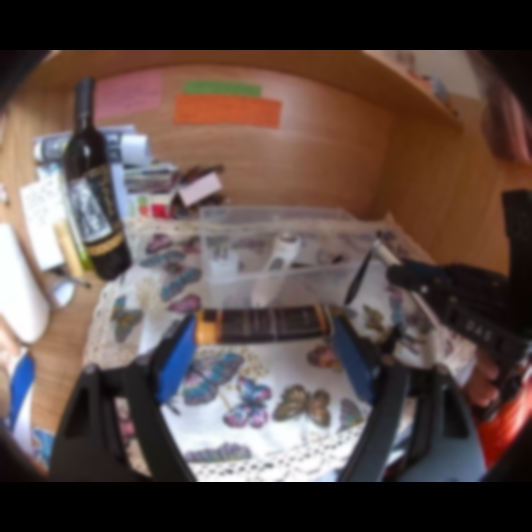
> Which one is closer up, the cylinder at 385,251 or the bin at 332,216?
cylinder
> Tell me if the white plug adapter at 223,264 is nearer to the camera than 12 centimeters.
no
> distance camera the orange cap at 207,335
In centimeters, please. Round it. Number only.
10
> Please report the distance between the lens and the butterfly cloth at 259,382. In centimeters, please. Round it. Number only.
17
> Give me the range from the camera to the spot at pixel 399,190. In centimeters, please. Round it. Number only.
42
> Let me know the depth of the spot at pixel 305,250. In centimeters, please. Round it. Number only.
35
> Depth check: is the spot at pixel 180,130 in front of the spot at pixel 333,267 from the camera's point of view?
no
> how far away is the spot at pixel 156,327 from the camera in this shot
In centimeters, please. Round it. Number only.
19
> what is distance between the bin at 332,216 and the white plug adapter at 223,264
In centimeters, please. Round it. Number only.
23
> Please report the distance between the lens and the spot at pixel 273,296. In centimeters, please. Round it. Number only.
21
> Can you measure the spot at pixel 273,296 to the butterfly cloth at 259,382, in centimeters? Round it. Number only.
9
